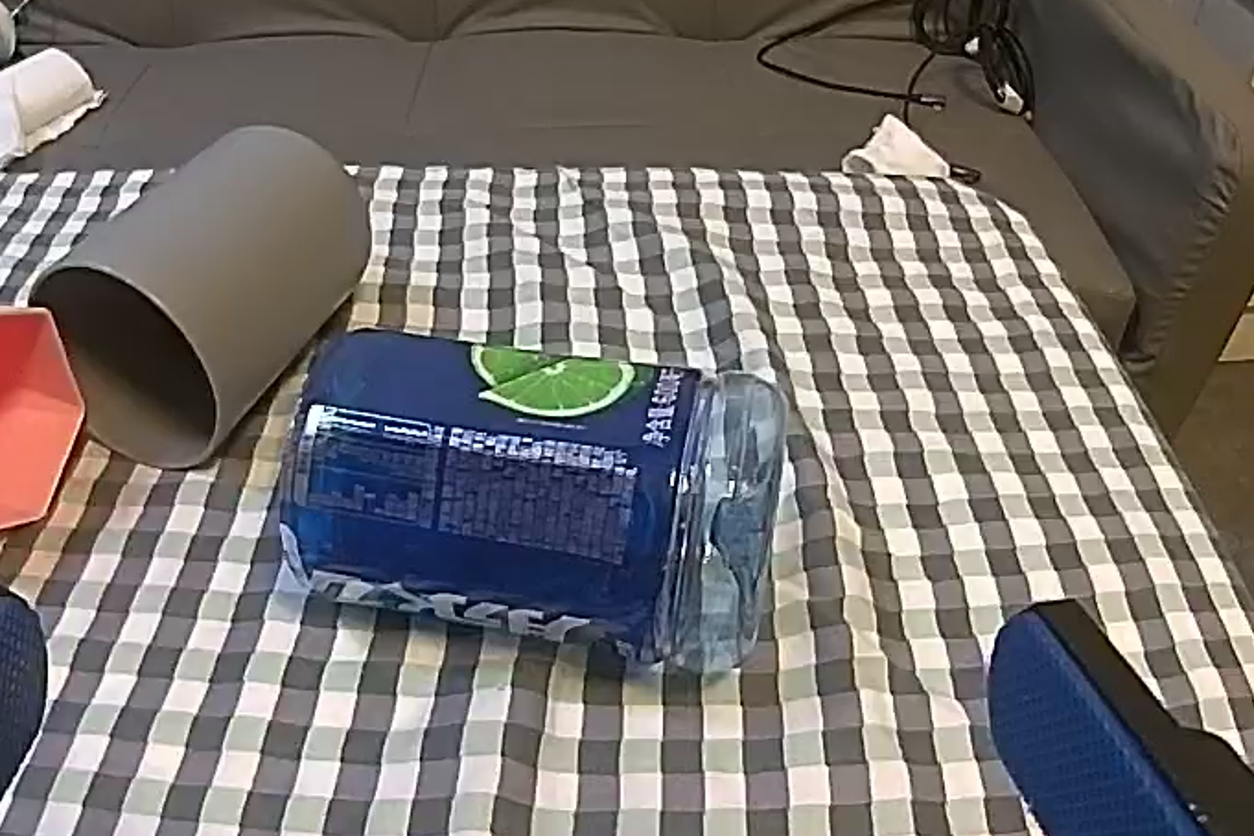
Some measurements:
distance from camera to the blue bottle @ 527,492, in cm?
Roughly 23.6 cm.
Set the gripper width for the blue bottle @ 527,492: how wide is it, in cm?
6.3 cm or so.
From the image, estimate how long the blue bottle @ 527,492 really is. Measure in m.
I make the blue bottle @ 527,492 about 0.107 m.
